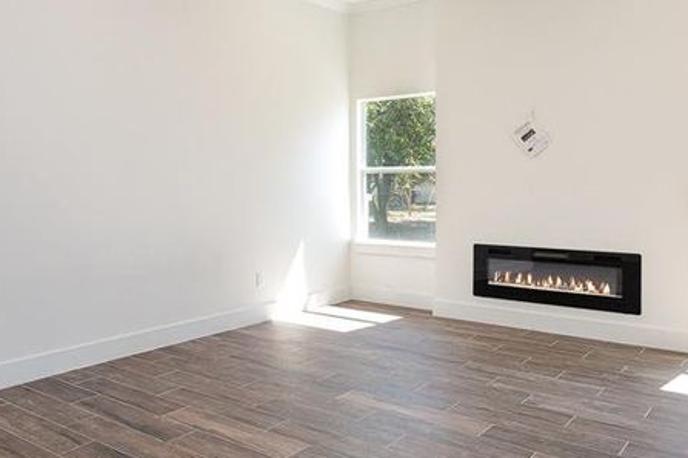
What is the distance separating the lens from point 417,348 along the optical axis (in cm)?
485

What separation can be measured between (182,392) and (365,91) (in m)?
3.83

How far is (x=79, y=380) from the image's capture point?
3782mm

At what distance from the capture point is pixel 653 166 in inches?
200

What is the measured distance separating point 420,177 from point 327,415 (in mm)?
3375

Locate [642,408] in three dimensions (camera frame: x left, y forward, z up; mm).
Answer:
(-1495, 3766, -907)

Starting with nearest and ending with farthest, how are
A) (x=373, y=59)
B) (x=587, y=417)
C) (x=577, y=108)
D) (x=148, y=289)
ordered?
(x=587, y=417)
(x=148, y=289)
(x=577, y=108)
(x=373, y=59)

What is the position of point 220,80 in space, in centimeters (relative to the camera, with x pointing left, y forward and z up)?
(97, 506, 116)

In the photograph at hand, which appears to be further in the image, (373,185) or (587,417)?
(373,185)

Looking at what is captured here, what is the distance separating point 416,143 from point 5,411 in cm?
430

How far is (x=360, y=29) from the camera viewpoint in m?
6.57

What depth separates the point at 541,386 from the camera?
408cm

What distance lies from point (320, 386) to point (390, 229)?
2924mm

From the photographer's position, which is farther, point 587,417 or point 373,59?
point 373,59

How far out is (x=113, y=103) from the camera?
4151 millimetres

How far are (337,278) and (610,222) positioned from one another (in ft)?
8.10

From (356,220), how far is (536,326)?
201 cm

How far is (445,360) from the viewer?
14.9 feet

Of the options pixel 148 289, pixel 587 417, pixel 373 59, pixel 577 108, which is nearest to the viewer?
pixel 587 417

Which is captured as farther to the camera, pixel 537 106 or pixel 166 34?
pixel 537 106

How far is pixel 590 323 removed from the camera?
17.6ft

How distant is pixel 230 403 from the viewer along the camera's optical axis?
354 centimetres

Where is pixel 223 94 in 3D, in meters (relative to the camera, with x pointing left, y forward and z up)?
(0.95, 5.10, 1.06)
